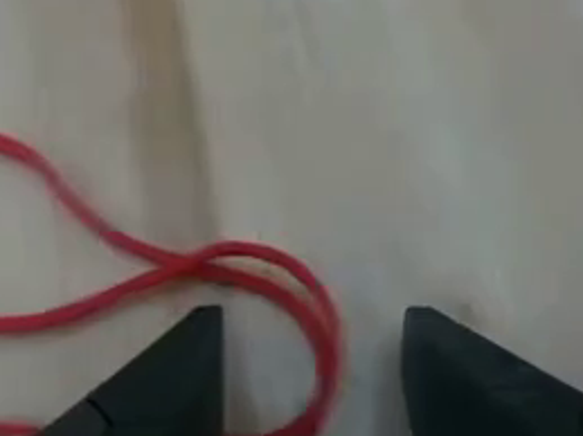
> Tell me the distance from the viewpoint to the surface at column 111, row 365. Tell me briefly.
The estimated depth of the surface at column 111, row 365 from the camera is 10.7 cm.
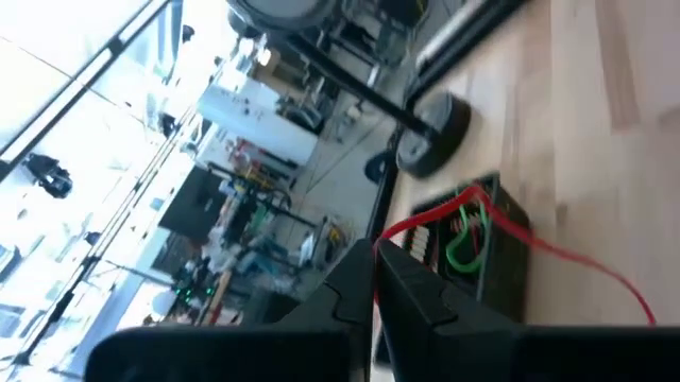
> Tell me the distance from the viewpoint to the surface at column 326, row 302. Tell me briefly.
The estimated depth of the surface at column 326, row 302 from the camera is 6.5 cm.
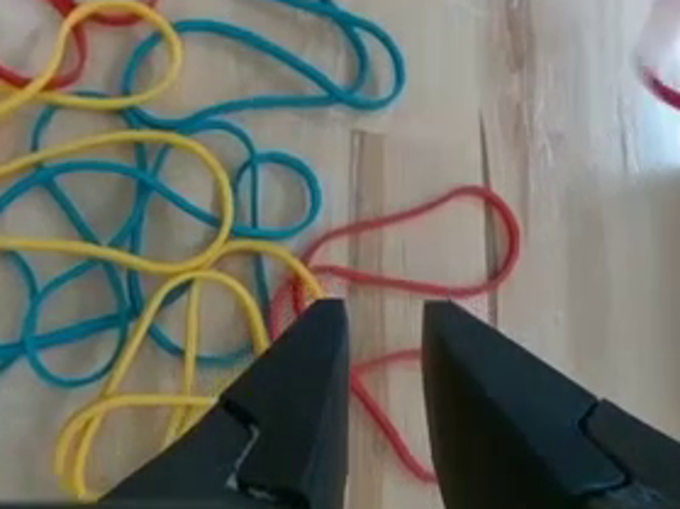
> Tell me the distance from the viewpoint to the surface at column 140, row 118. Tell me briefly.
The estimated depth of the surface at column 140, row 118 from the camera is 20.3 cm.
